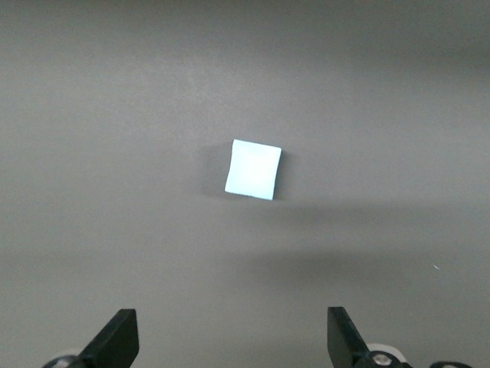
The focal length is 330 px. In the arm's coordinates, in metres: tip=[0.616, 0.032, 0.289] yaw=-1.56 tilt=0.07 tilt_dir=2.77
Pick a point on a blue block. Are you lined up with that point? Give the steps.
Blue block: pixel (253, 170)
Where the gripper would land: (252, 217)
Gap right in the image ≈ 0.005 m
Gap up in the image ≈ 0.068 m
Image right, in the arm's axes = (cos(yaw), sin(yaw)) = (cos(-1.56), sin(-1.56)) = (0.011, -1.000)
Image up, in the arm's axes = (-sin(yaw), cos(yaw)) = (1.000, 0.011)
Move = gap right × image right + gap up × image up = 0.005 × (0.011, -1.000) + 0.068 × (1.000, 0.011) = (0.068, -0.004) m
Target = tip + move = (0.616, 0.032) + (0.068, -0.004) = (0.684, 0.028) m
Length of the move = √(0.068² + (-0.004)²) = 0.068 m
Lined up (within 0.02 m)? 0.068 ≥ 0.02, so no
